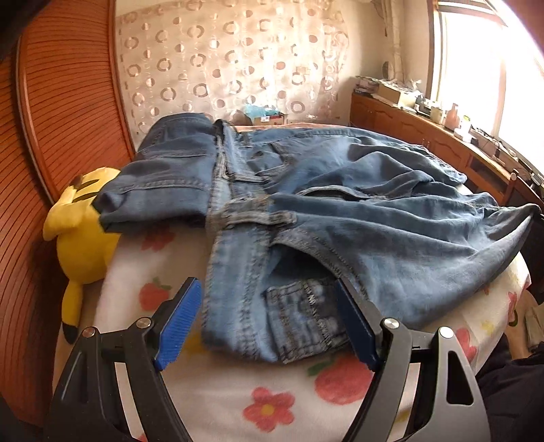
the point at x=333, y=171 z-depth: 277 mm.
the point at x=250, y=347 z-depth: 123 mm.
the point at x=353, y=125 z-depth: 2021 mm.
the point at x=226, y=129 z-depth: 340 mm.
the point at x=267, y=108 z-depth: 1851 mm.
the point at x=94, y=217 z-depth: 349 mm.
the point at x=353, y=125 / the point at x=267, y=108 distance: 982 mm.
